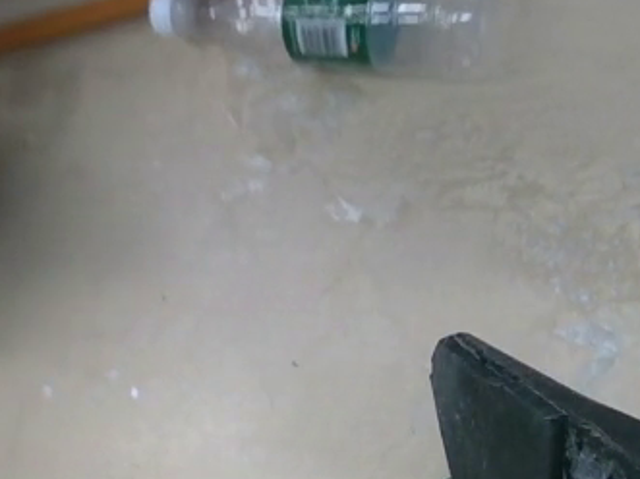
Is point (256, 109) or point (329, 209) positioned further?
point (256, 109)

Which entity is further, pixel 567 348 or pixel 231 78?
pixel 231 78

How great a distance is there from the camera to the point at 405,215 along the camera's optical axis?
1.701ft

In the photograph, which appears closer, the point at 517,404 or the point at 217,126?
the point at 517,404

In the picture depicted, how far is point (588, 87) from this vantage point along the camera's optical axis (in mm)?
505

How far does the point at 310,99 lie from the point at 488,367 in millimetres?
446

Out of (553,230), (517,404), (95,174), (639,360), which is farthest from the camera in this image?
(95,174)

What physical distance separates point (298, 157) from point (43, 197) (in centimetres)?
20.3

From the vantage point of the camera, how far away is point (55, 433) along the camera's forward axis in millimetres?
552

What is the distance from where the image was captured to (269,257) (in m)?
0.54

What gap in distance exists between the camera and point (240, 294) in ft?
1.76

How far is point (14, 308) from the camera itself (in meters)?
0.59

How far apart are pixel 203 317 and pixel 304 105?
0.15 meters

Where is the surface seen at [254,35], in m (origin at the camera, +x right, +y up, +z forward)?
(-0.048, 0.142, 0.588)

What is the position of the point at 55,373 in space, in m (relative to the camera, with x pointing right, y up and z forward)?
(-0.186, -0.094, 0.564)

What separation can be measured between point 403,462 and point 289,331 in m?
0.10

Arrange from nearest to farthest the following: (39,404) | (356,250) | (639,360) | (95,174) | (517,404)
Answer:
(517,404) → (639,360) → (356,250) → (39,404) → (95,174)

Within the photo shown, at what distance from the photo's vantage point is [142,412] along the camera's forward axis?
535 millimetres

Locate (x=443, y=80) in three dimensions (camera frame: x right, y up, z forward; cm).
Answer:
(7.4, 9.8, 53.6)

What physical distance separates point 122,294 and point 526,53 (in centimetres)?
30.0

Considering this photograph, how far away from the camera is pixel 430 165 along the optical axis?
52.1 centimetres

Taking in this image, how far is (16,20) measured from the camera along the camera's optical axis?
0.64 metres

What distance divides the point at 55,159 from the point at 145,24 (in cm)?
12.3
